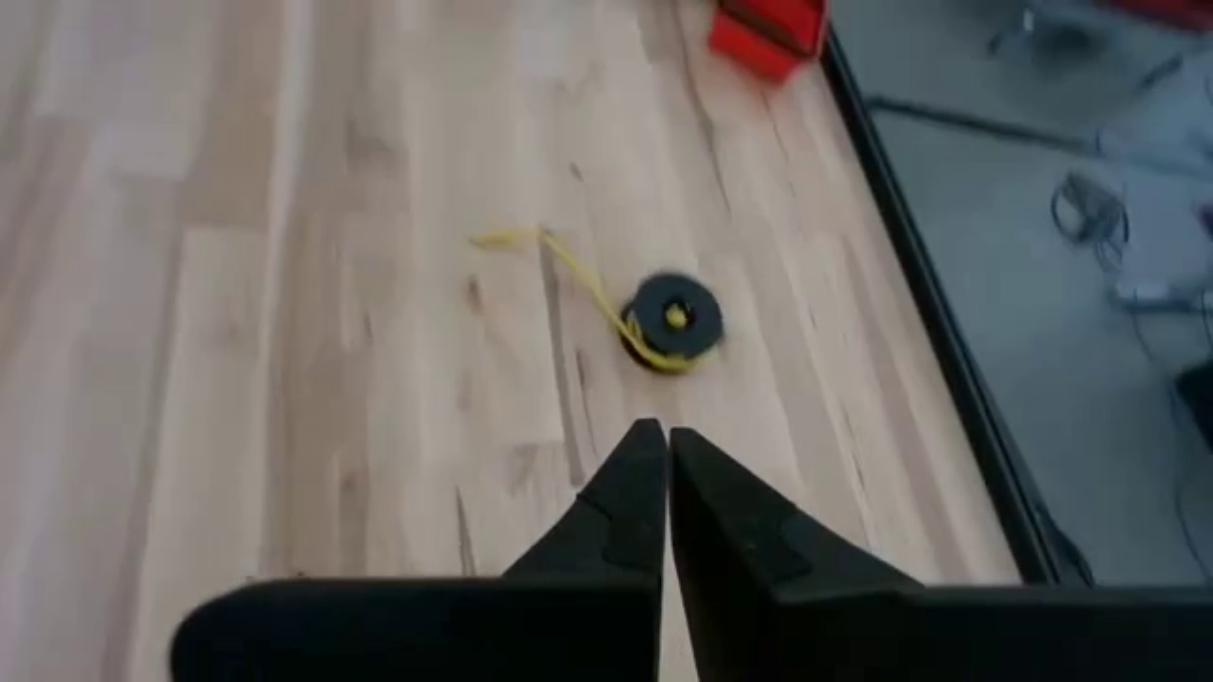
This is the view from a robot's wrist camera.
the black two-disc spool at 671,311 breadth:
6.5cm
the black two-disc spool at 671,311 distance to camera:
42.3cm
